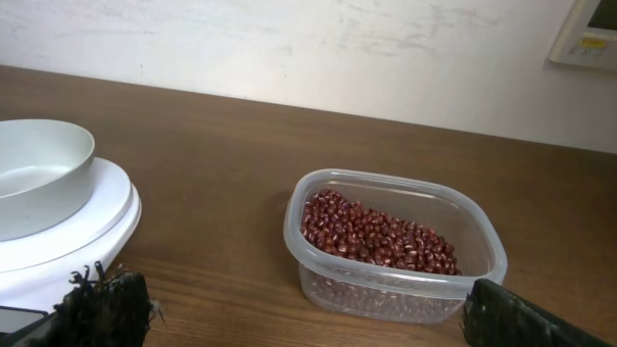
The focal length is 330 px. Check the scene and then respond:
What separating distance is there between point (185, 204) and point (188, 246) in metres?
0.062

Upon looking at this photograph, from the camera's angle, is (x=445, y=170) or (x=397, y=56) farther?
(x=397, y=56)

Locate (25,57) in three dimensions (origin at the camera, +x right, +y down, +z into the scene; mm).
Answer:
(-533, -219, 623)

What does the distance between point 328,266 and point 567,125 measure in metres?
0.584

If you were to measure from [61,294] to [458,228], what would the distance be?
1.016ft

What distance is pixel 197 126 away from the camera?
50.6 centimetres

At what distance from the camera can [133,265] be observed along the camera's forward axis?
280 millimetres

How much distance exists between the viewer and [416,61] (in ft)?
1.792

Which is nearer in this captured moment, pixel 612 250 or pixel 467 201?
pixel 467 201

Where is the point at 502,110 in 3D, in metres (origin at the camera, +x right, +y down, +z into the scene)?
(0.338, -0.110, 0.571)

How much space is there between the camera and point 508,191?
443mm

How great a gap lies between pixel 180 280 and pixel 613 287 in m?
0.406

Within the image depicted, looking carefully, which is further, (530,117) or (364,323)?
(530,117)

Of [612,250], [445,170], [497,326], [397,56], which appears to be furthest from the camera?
[397,56]

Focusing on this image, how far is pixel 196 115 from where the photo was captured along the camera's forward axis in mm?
537

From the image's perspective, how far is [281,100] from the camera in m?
0.615

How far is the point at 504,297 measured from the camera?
7.8cm

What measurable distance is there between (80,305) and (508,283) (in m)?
0.343

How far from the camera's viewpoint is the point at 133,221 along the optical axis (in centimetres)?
29.7

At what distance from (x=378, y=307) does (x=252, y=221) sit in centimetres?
15.3

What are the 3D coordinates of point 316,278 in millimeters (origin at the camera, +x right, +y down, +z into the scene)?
(6, 75, 238)

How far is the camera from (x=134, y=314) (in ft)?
0.288

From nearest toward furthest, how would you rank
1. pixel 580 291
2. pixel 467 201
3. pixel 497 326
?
1. pixel 497 326
2. pixel 467 201
3. pixel 580 291
